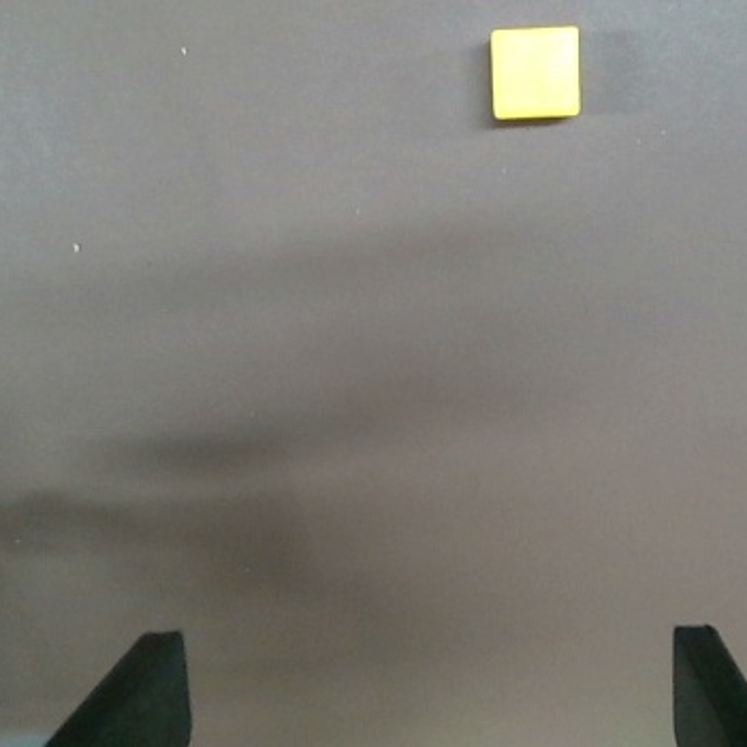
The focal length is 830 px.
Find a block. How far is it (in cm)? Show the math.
Location: (538, 73)
Endpoints: (533, 28), (537, 120)
Size in the image = sqrt((537 - 533)^2 + (120 - 28)^2) = 92 px
True size ≈ 5.2 cm
Distance = focal length * true size / size in the image = 830 * 5.2 / 92 = 46.9 cm
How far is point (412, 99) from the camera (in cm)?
53.2
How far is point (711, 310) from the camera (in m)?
0.56
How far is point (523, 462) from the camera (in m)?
0.59
